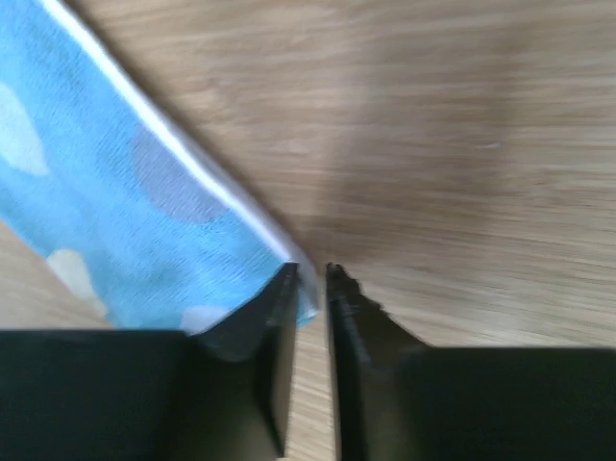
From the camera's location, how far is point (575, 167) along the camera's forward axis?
0.323 ft

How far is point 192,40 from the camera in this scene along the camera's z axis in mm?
135

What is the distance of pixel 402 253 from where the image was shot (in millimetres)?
138

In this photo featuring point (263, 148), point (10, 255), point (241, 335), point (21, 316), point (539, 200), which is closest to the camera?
point (241, 335)

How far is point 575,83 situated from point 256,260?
120mm

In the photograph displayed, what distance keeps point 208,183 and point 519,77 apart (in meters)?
0.111

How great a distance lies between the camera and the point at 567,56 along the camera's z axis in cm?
8.8

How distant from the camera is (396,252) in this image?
13.9 centimetres

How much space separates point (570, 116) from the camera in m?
0.094

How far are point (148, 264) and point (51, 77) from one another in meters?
0.090

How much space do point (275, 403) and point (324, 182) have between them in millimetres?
79

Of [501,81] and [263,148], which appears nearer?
[501,81]

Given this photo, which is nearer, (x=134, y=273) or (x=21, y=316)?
(x=134, y=273)

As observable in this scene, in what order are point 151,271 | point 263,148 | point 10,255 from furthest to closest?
point 10,255 > point 151,271 > point 263,148

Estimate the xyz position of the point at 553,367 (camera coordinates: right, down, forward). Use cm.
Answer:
(2.0, 1.1, 3.3)

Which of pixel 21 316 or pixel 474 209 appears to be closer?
pixel 474 209

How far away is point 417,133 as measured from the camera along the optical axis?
114mm

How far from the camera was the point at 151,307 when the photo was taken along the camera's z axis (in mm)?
213

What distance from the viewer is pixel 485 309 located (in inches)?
5.24

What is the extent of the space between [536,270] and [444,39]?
0.230ft

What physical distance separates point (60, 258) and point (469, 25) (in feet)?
0.765

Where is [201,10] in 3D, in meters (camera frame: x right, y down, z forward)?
(-0.034, -0.069, 0.128)

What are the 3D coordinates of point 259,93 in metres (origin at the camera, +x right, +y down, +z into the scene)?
(-0.016, -0.045, 0.133)
